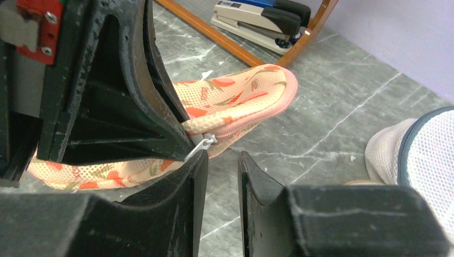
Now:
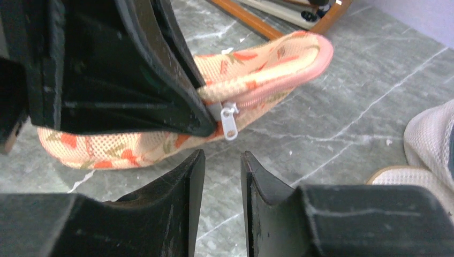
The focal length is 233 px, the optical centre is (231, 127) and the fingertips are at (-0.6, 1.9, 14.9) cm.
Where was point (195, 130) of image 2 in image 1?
[179, 156]
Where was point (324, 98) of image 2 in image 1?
[296, 118]
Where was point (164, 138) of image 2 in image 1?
[151, 163]
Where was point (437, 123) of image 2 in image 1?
[390, 143]
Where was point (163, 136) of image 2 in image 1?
[150, 161]
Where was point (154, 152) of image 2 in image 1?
[141, 175]
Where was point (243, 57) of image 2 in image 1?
[222, 84]
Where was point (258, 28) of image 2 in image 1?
[236, 52]
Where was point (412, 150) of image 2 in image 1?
[371, 165]
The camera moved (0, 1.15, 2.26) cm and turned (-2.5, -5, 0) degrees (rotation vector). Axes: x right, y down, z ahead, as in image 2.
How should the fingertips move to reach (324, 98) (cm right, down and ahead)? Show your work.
Same point in image 1: (296, 118)
Lens distortion: small
Without the rotation = (296, 118) rotated by (2.5, 5, 0) degrees = (319, 107)
Shift in y = 107 − 98 = 9 px, too small to triangulate
Depth by eye ≈ 33.5 cm
Right of the camera = (x − centre x) × depth / focal length = (324 − 231) × 33.5 / 233 = 13.4 cm
Down from the camera = (y − centre y) × depth / focal length = (98 − 127) × 33.5 / 233 = -4.2 cm
Offset = (right, down, depth) − fingertips = (13.4, -4.2, 33.5) − (-0.6, 1.9, 14.9) = (14.0, -6.1, 18.6) cm
If I closed now, would that point be between the fingertips? no
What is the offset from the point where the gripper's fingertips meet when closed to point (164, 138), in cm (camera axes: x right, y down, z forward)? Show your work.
Same point in image 1: (151, 163)
Lens distortion: small
Without the rotation = (151, 163) rotated by (2.5, 5, 0) degrees = (174, 152)
Shift in y = 152 − 138 = 14 px
Pixels from centre = 152 − 127 = 25 px
Depth = (focal length × move down − pixels from centre × move ahead) / shift = (233 × 1.15 − 25 × 2.26) / 14 = (267.95 − 56.5) / 14 = 211.45 / 14 = 15.1 cm
Right of the camera = (x − centre x) × depth / focal length = (164 − 231) × 15.1 / 233 = -4.3 cm
Down from the camera = (y − centre y) × depth / focal length = (138 − 127) × 15.1 / 233 = 0.7 cm
Offset = (right, down, depth) − fingertips = (-4.3, 0.7, 15.1) − (-0.6, 1.9, 14.9) = (-3.7, -1.2, 0.2) cm
If I closed now, would that point be between the fingertips? maybe
